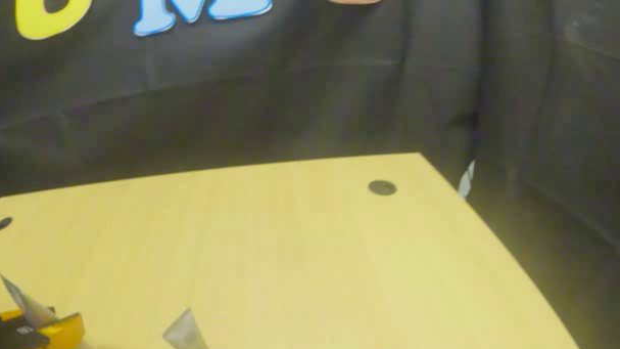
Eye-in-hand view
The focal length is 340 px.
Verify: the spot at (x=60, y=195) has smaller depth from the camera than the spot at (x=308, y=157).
yes
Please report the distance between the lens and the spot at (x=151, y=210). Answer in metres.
0.541 m
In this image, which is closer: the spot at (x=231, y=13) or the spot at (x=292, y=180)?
the spot at (x=292, y=180)
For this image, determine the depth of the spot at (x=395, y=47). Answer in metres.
0.829 m
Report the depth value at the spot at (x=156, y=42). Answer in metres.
0.721 m
